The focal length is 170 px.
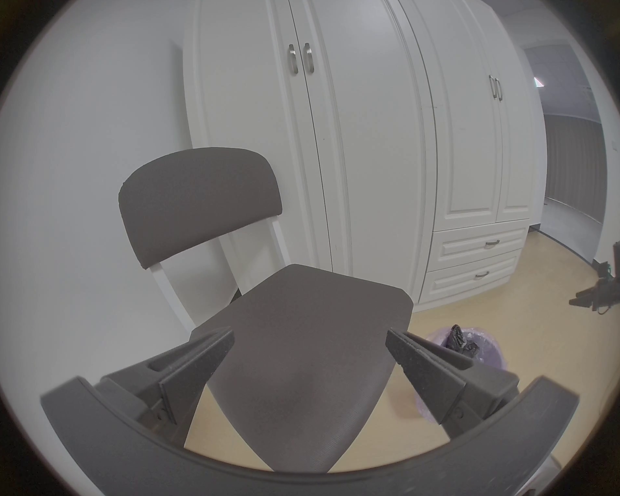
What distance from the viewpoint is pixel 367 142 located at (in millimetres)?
438

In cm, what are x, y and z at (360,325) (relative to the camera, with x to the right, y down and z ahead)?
(9.0, 13.8, 27.8)

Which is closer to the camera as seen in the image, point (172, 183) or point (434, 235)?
point (172, 183)

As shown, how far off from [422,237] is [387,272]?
190 mm

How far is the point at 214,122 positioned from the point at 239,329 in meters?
0.59

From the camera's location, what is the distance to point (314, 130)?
429 millimetres

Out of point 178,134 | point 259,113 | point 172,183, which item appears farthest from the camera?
point 178,134

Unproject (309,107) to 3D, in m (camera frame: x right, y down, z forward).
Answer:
(0.000, -0.402, 0.399)

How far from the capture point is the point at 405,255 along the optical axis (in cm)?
59.8

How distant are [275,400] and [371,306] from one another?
23.5 cm

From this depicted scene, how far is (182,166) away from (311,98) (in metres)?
0.39

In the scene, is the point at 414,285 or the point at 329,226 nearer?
the point at 329,226

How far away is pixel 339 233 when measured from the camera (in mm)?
566

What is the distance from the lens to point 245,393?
0.19 metres

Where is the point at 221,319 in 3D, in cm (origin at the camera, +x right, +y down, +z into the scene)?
(-20.1, 16.4, 33.9)

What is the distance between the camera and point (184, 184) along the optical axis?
283 millimetres

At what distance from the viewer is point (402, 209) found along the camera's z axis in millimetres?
524

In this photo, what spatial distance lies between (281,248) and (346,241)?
0.22 metres

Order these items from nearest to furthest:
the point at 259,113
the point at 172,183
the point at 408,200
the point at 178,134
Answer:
the point at 172,183 < the point at 259,113 < the point at 408,200 < the point at 178,134

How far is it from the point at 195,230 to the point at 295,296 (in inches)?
10.34

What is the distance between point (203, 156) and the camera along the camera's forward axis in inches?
12.10

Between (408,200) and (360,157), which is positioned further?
(408,200)

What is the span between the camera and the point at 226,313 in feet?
1.16
